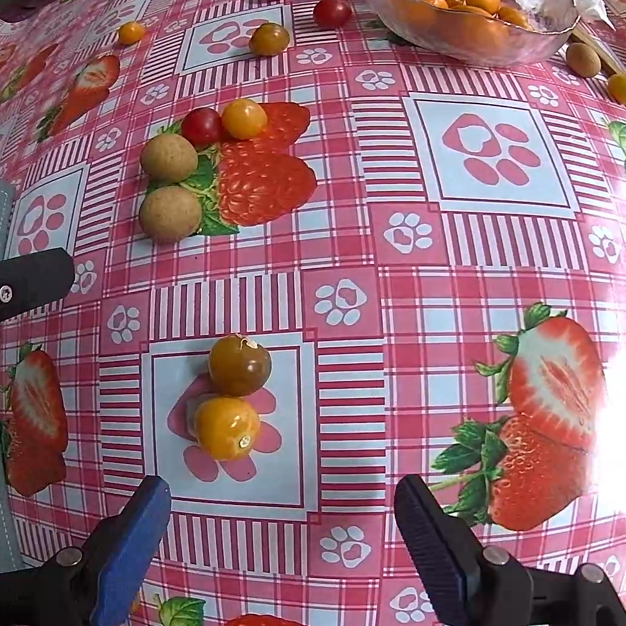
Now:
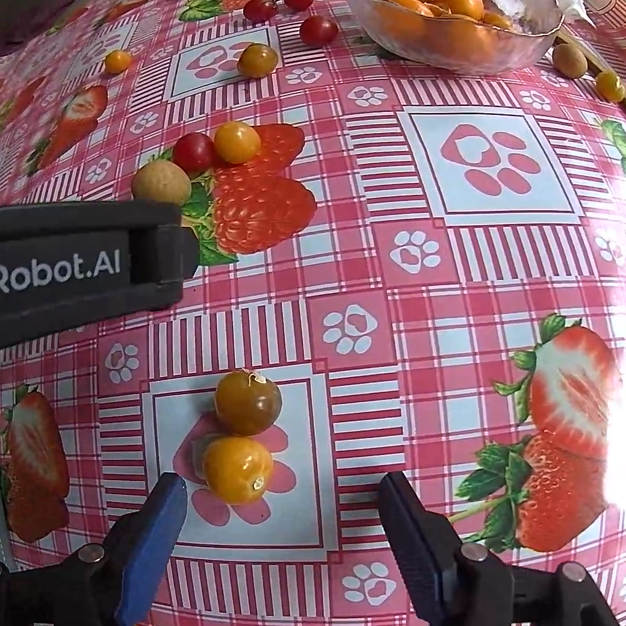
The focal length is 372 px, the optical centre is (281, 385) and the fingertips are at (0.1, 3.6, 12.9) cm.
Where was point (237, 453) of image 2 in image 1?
[226, 412]
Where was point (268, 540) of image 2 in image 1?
[253, 497]
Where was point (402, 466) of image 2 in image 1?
[383, 435]
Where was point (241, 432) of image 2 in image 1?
[232, 393]
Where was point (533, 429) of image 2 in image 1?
[510, 410]
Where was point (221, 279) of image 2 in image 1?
[222, 249]
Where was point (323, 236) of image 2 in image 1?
[321, 213]
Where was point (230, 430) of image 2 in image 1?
[222, 391]
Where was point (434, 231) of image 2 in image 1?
[429, 214]
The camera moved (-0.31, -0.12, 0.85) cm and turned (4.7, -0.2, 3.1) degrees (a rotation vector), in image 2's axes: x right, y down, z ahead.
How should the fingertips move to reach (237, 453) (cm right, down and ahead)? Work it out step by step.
Same point in image 1: (226, 412)
Lens distortion: small
Without the rotation = (226, 412) rotated by (-4.7, 0.2, -3.1) degrees = (229, 446)
Parallax in x = 229 − 237 = -8 px, too small to triangulate
Depth by eye ≈ 11.8 cm
Right of the camera = (x − centre x) × depth ÷ focal length = (237 − 281) × 11.8 ÷ 372 = -1.4 cm
Down from the camera = (y − centre y) × depth ÷ focal length = (453 − 385) × 11.8 ÷ 372 = 2.2 cm
From the fingertips = (right, down, depth) − fingertips = (-1.4, 2.2, 11.8) − (0.1, 3.6, 12.9) = (-1.5, -1.4, -1.1) cm
Between the fingers? maybe
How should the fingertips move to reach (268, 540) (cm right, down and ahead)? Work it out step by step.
Same point in image 1: (253, 497)
Lens distortion: small
Without the rotation = (253, 497) rotated by (-4.7, 0.2, -3.1) degrees = (261, 533)
Parallax in x = 261 − 268 = -7 px, too small to triangulate
Depth by eye ≈ 13.1 cm
Right of the camera ≈ -0.5 cm
Down from the camera ≈ 5.8 cm
From the fingertips = (right, down, depth) − fingertips = (-0.5, 5.8, 13.1) − (0.1, 3.6, 12.9) = (-0.6, 2.2, 0.2) cm
Between the fingers? no
